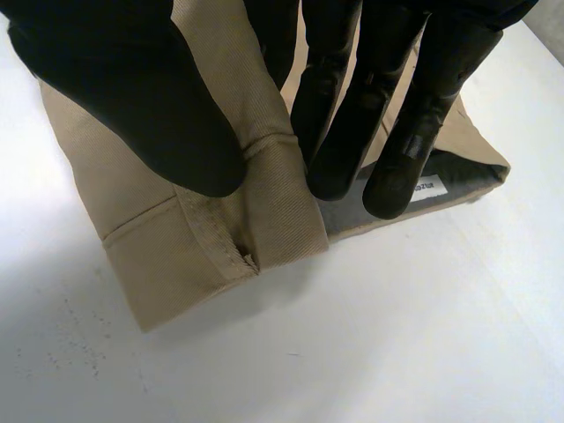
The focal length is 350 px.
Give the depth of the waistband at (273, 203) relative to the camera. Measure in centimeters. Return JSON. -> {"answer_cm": 11.0}
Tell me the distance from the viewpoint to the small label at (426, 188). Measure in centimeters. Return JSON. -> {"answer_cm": 25.5}
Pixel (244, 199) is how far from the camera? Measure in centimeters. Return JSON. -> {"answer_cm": 11.4}
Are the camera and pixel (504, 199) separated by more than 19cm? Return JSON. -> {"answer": true}
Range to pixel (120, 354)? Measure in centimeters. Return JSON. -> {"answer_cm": 12.7}
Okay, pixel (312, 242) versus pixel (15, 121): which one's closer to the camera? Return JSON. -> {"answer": "pixel (312, 242)"}
